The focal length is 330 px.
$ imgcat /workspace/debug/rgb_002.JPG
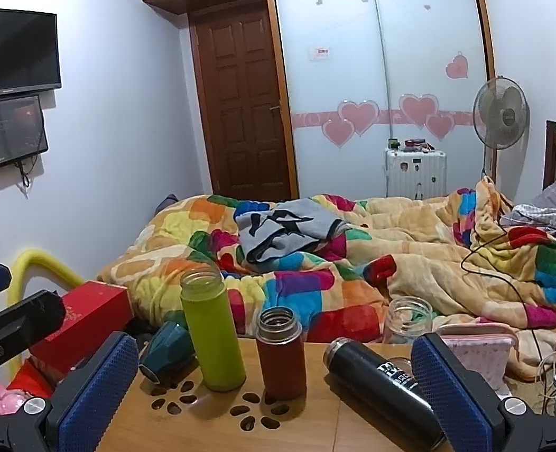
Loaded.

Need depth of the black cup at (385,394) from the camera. about 34.0 cm
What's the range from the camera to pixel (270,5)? about 190.6 cm
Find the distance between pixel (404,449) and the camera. about 30.2 cm
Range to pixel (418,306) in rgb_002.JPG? about 40.5 cm
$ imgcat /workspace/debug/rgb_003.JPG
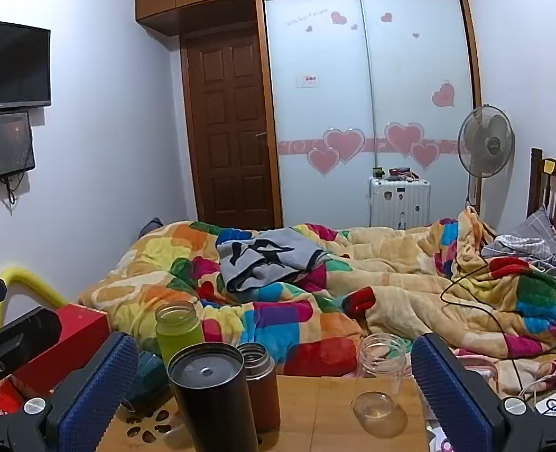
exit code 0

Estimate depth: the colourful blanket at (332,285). about 94.0 cm
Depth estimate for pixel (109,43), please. about 181.6 cm
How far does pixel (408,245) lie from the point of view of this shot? about 112.8 cm
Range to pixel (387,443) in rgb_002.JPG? about 31.6 cm
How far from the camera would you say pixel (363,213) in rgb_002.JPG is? about 130.4 cm
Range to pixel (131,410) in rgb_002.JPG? about 39.4 cm
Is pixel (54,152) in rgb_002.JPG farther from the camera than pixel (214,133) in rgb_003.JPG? no
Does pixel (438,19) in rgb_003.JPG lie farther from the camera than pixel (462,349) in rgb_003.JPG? yes
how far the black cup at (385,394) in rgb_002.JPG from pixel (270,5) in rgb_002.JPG about 235.0 cm
